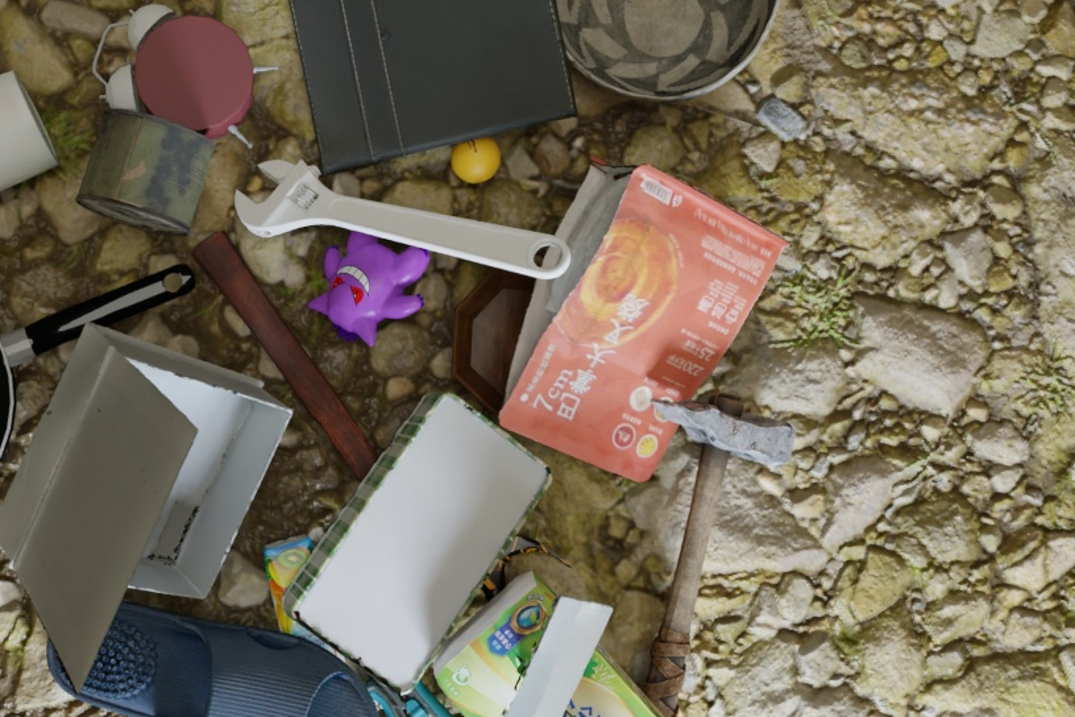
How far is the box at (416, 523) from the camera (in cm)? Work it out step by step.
Edge pixels: (493, 422), (339, 653)
Actual size: about 20.7 cm
Size in pixels = sqrt((493 - 339)^2 + (653 - 422)^2) = 278 px
Focal length: about 1210 px
Depth = focal length * actual size / size in pixels = 1210 * 20.7 / 278 = 90.1 cm
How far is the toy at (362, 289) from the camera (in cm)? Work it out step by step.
Edge pixels: (379, 239), (346, 339)
Actual size: about 8.2 cm
Size in pixels = sqrt((379 - 346)^2 + (339 - 239)^2) = 105 px
Depth = focal length * actual size / size in pixels = 1210 * 8.2 / 105 = 94.5 cm
